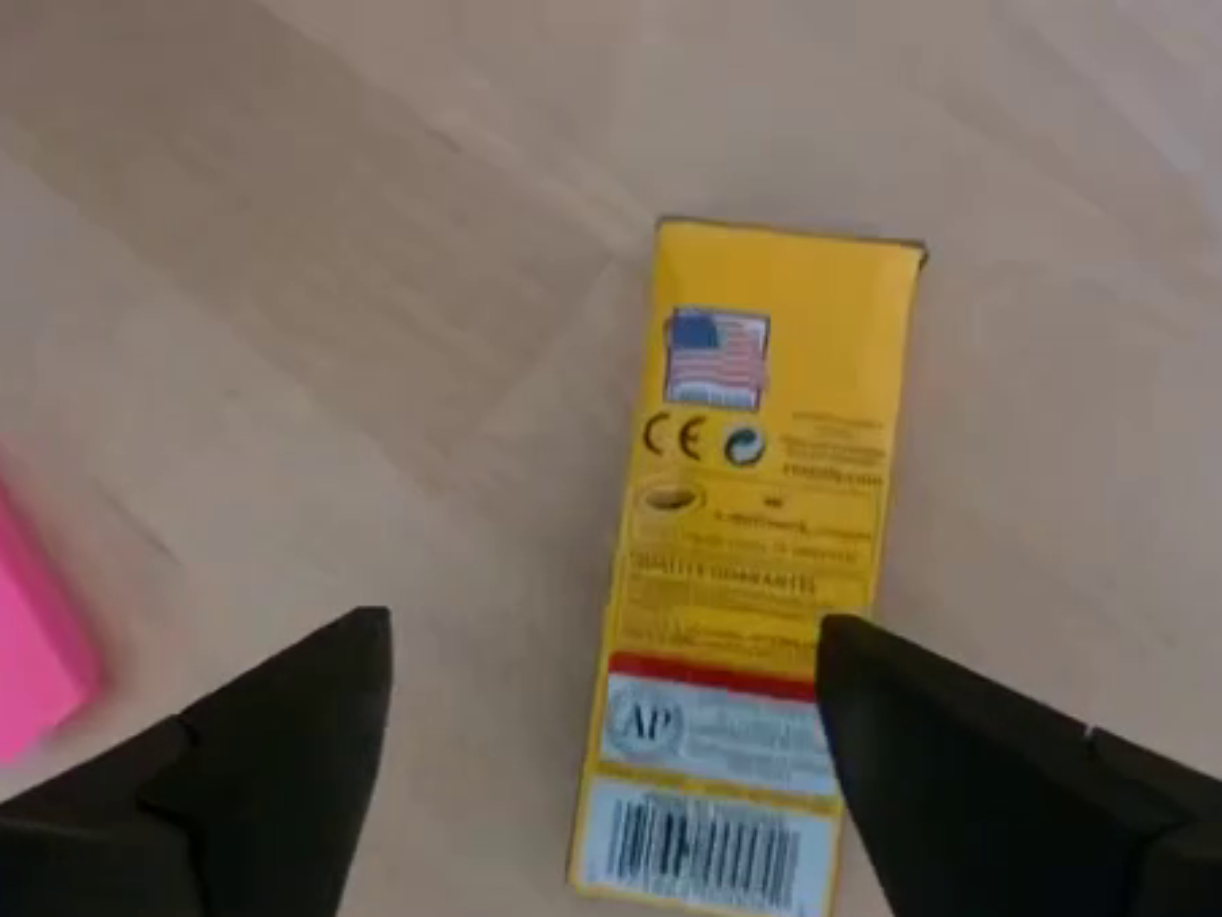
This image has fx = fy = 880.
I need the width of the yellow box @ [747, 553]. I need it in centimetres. It's about 3.6 centimetres across.
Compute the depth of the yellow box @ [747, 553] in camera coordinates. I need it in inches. Close to 4.9 inches.
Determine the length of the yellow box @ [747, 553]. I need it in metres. That's around 0.096 metres.
